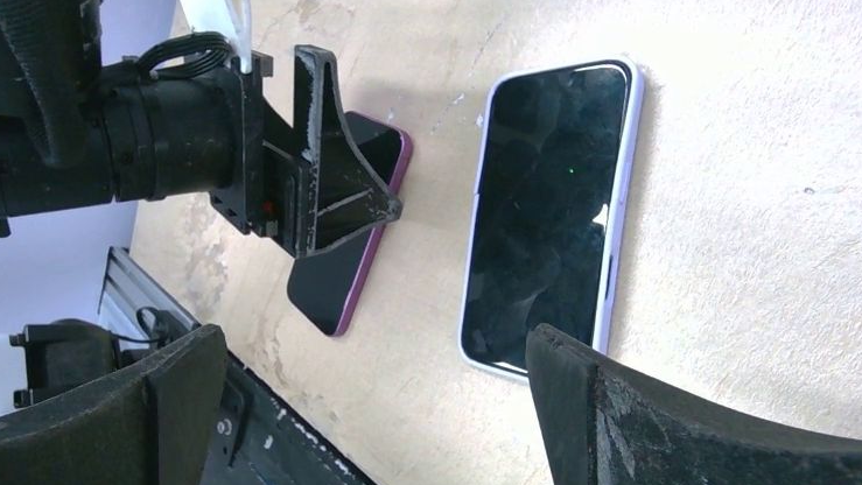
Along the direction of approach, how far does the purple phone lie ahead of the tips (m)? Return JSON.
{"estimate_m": 0.144}
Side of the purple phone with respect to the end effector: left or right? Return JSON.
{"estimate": "left"}
